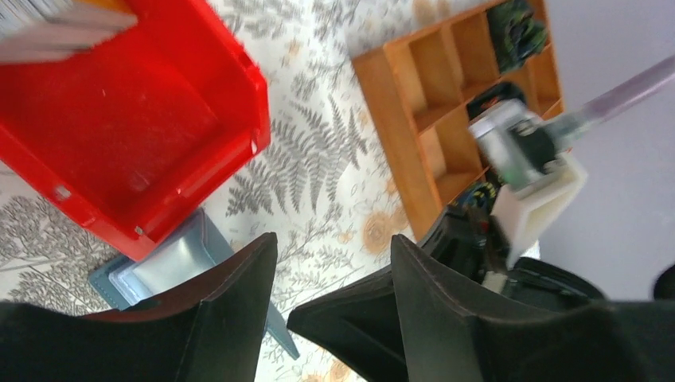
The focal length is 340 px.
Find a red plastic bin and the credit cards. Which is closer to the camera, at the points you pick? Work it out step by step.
Red plastic bin: pixel (159, 119), depth ≈ 23.4 cm
Credit cards: pixel (56, 27), depth ≈ 15.6 cm
Compare the depths: 15.6 < 23.4
Answer: credit cards
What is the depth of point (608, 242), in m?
0.578
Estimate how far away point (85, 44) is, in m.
0.200
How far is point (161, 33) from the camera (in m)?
0.215
